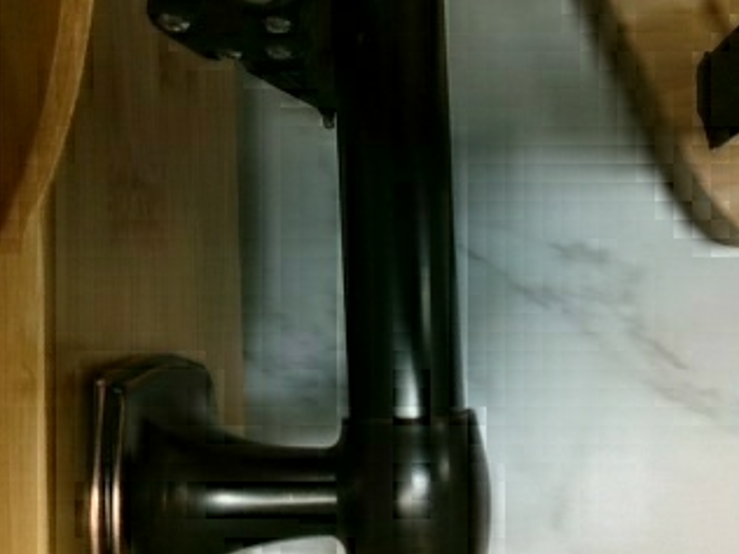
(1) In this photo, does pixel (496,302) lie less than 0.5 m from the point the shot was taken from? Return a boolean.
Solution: True
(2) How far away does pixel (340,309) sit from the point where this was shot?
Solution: 22.2 cm
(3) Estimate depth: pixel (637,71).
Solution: 20.1 cm
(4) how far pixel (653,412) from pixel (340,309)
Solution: 9.7 cm
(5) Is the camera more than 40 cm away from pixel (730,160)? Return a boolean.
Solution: False
